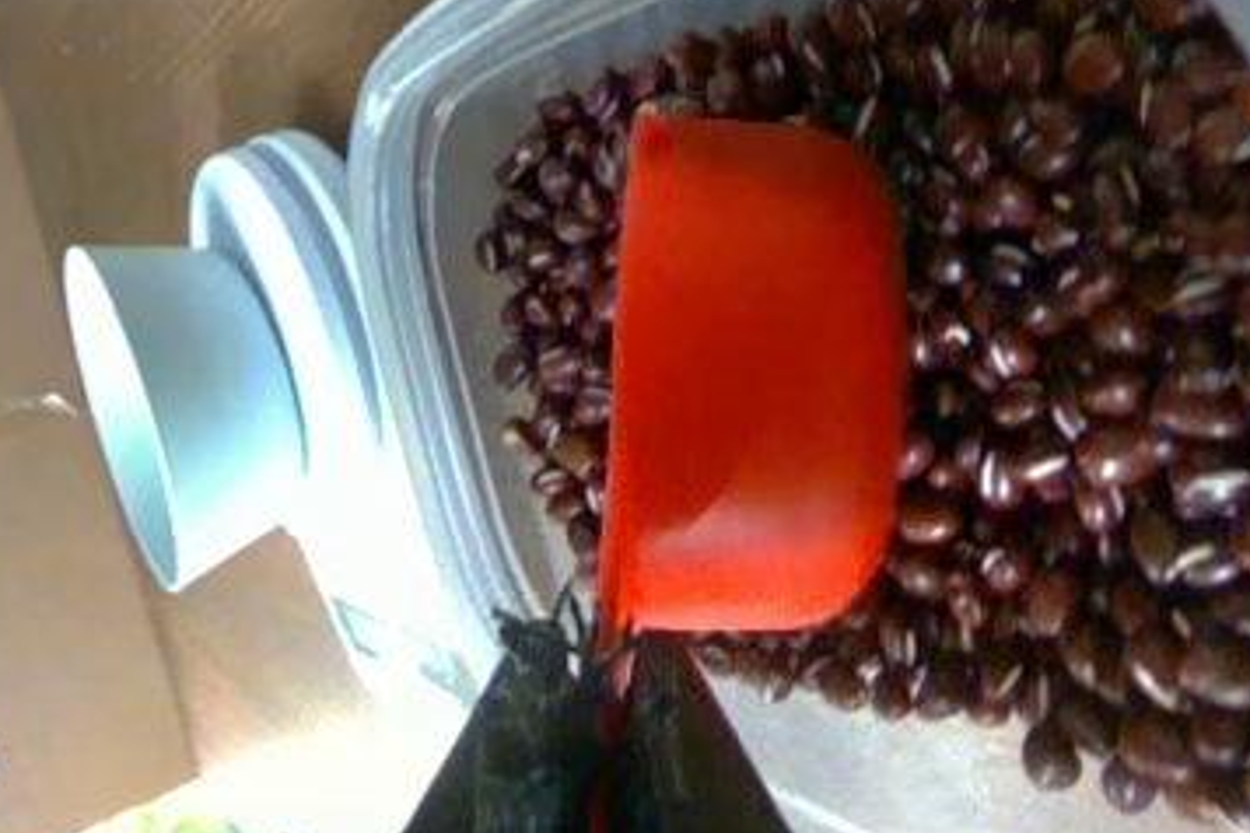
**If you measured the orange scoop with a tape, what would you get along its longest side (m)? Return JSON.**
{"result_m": 0.053}

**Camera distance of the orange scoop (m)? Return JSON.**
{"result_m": 0.111}

